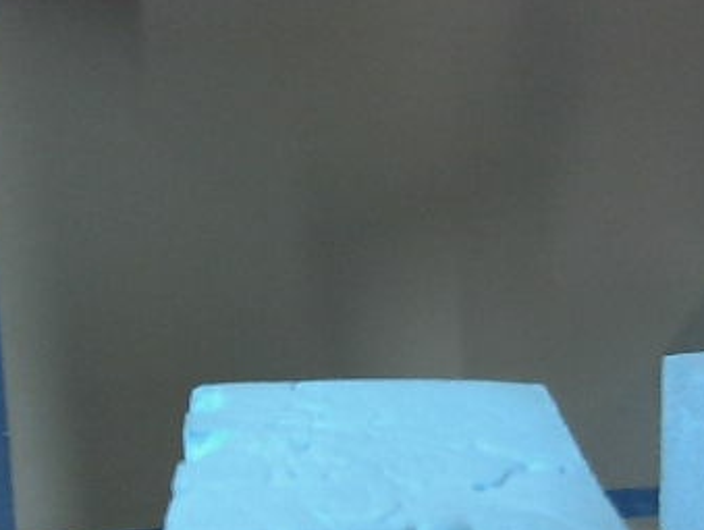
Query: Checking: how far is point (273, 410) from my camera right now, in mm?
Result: Looks like 148 mm.
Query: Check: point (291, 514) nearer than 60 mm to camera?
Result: No
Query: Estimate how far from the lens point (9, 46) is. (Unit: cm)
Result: Looks like 26.9 cm.
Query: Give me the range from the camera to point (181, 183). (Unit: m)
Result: 0.280 m from the camera.
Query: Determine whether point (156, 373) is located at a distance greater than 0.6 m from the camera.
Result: No
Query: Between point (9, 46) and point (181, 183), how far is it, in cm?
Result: It's about 6.1 cm.
